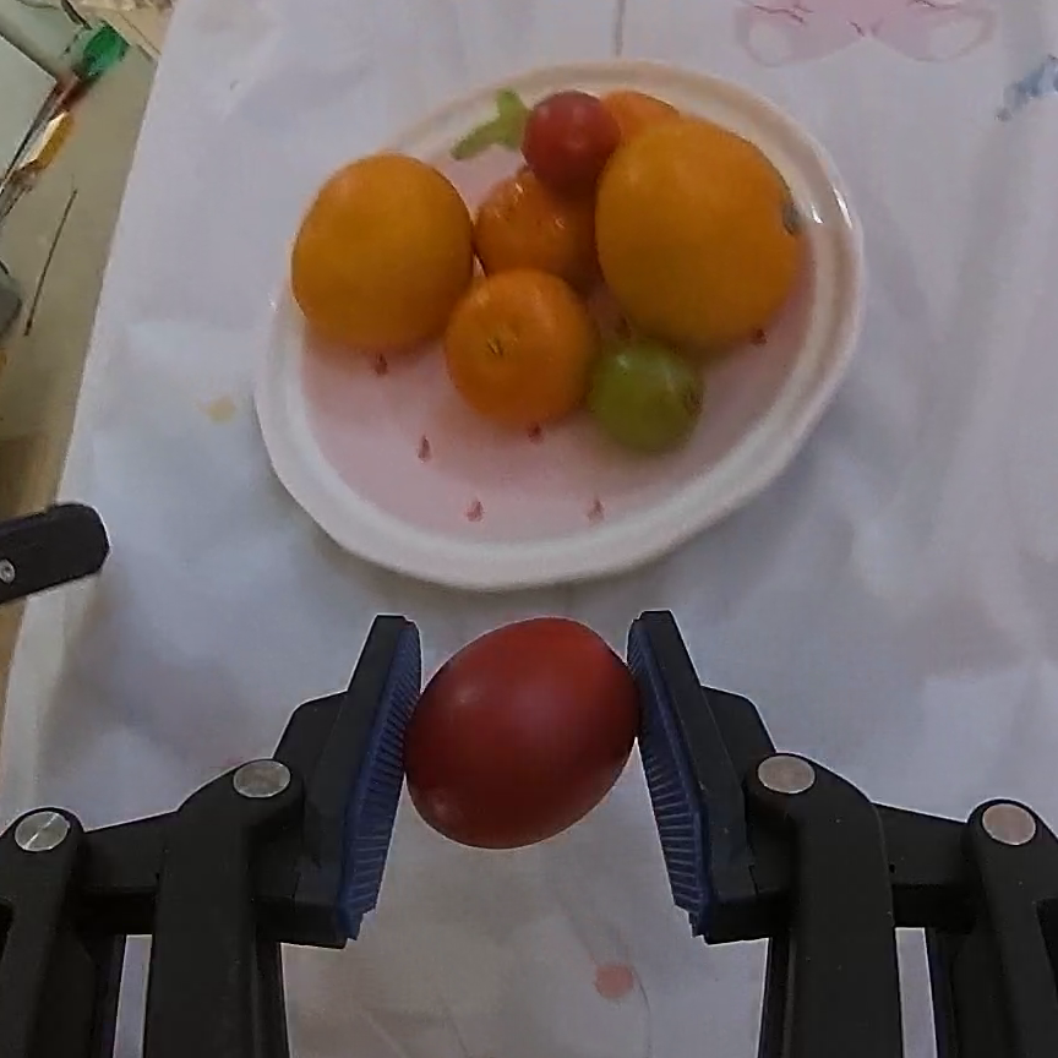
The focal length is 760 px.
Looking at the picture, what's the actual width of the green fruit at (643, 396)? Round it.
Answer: 3 centimetres
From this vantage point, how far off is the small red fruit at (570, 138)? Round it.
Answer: 20 centimetres
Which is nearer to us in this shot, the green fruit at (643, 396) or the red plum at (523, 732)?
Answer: The red plum
